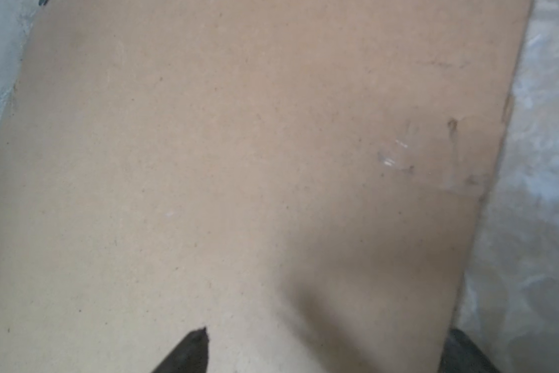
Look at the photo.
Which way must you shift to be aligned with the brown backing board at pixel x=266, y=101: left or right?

left

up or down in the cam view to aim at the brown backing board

up

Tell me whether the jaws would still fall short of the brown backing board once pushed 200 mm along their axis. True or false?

false

